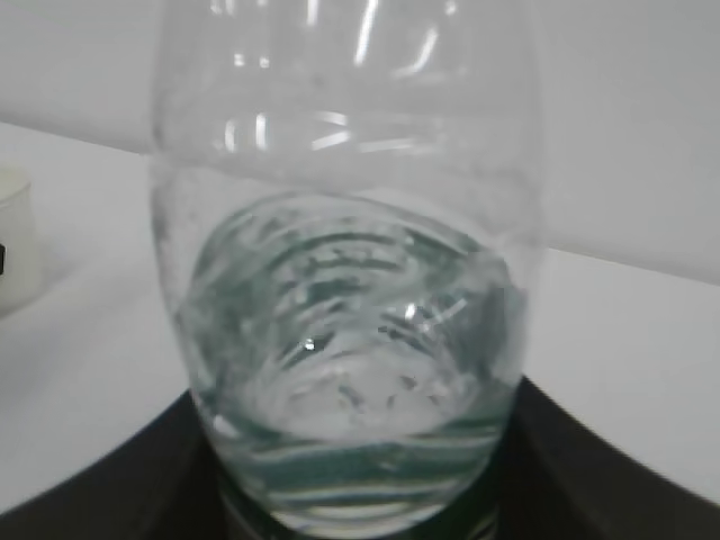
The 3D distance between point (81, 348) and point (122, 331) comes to 1.0 inches.
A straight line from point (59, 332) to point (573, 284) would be 15.2 inches long.
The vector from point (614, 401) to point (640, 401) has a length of 0.6 inches.
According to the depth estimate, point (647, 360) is 14.9 inches from the camera.
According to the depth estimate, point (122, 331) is 14.9 inches from the camera.
